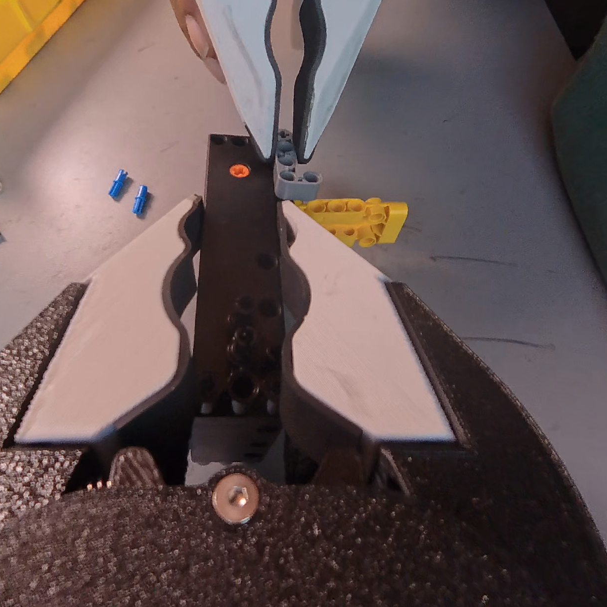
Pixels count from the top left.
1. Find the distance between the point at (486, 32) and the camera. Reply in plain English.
The distance between the lens and the point at (486, 32) is 251mm.
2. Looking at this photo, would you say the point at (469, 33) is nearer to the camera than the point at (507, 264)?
No.
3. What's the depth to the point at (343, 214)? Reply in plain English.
The camera is separated from the point at (343, 214) by 159mm.
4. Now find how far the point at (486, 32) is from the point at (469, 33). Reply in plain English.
Measured in 3D, the distance from the point at (469, 33) to the point at (486, 32) is 11mm.
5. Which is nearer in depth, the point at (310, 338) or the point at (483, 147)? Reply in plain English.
Between the point at (310, 338) and the point at (483, 147), the lens is nearest to the point at (310, 338).
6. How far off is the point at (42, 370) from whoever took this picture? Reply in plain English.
In camera coordinates, the point at (42, 370) has a depth of 70mm.
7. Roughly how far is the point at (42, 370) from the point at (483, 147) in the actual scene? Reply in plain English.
As the crow flies, the point at (42, 370) to the point at (483, 147) is 229mm.
